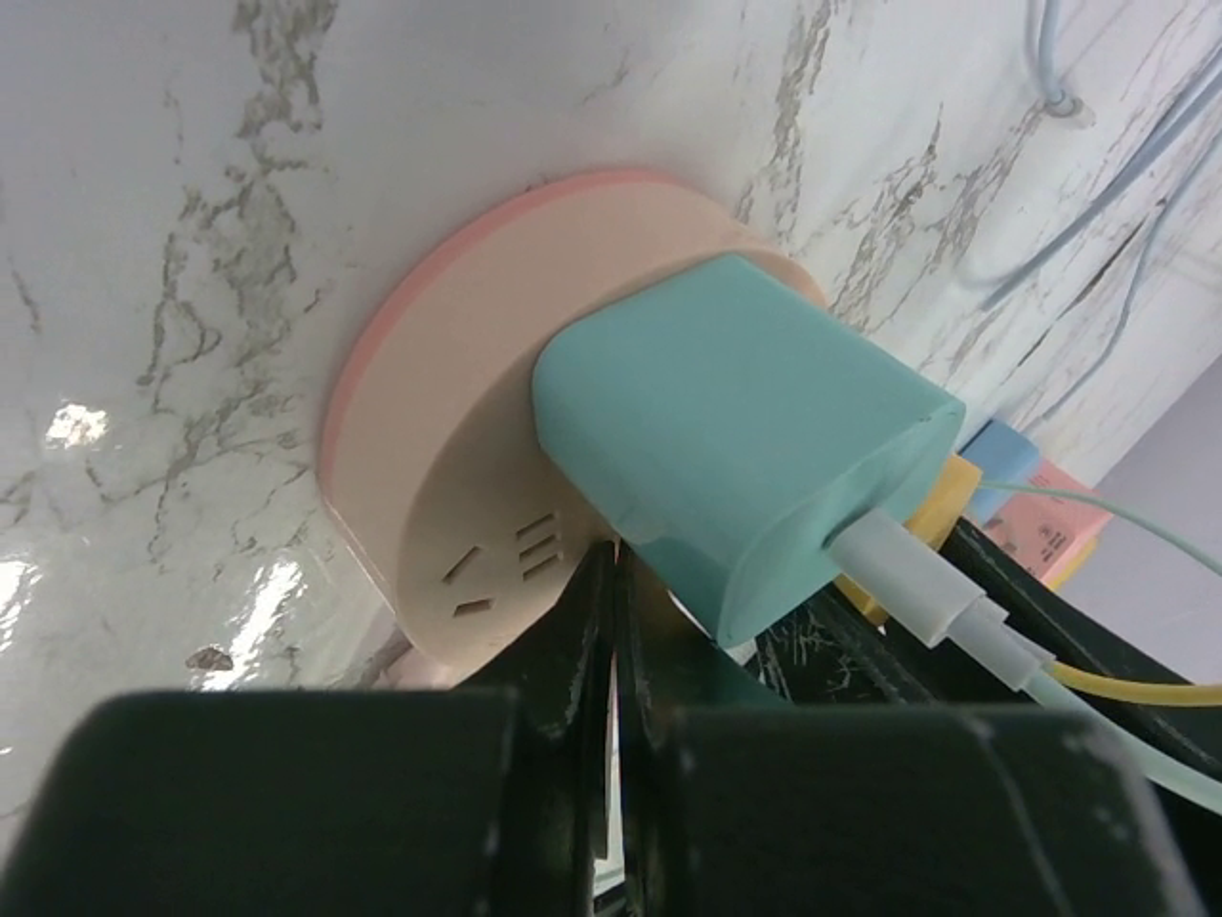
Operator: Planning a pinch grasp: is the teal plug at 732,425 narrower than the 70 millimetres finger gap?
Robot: Yes.
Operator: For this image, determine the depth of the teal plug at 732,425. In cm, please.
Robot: 9.7 centimetres, roughly.
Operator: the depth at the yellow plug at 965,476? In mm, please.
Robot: Approximately 138 millimetres.
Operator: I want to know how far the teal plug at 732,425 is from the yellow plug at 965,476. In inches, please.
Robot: Roughly 2.5 inches.
